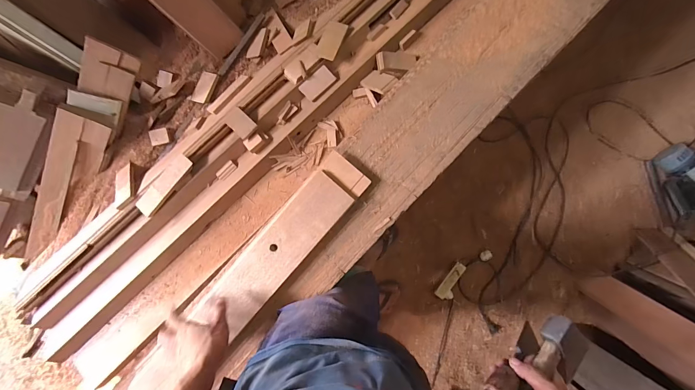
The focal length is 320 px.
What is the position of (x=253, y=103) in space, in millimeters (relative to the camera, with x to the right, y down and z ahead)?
(-225, -219, 757)

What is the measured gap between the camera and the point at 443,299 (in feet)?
4.099

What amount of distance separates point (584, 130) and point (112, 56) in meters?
1.571

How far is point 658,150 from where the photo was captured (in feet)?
4.021

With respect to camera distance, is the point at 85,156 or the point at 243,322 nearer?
the point at 243,322

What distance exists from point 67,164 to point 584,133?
5.670 ft

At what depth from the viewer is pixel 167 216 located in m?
0.731

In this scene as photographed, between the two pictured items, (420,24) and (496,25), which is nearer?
(496,25)

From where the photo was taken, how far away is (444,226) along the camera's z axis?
130.5 centimetres

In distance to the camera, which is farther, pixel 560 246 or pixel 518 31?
pixel 560 246

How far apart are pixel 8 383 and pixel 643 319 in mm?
2510

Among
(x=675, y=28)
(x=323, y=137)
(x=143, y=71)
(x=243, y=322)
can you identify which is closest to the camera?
(x=243, y=322)

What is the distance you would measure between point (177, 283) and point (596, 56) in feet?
5.184

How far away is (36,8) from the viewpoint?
2.284 ft

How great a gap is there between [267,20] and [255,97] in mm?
234

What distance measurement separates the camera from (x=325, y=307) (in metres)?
0.584

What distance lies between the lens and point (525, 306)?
4.081 feet

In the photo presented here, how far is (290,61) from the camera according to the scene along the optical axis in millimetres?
763

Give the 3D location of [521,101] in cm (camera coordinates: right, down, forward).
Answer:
(70.3, -37.7, 128.0)

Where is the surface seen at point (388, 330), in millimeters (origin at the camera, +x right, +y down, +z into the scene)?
(165, 546, 1272)

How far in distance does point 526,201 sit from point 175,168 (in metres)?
1.217

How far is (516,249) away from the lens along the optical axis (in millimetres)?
1237

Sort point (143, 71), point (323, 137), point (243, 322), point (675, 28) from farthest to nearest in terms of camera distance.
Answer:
point (675, 28) → point (143, 71) → point (323, 137) → point (243, 322)
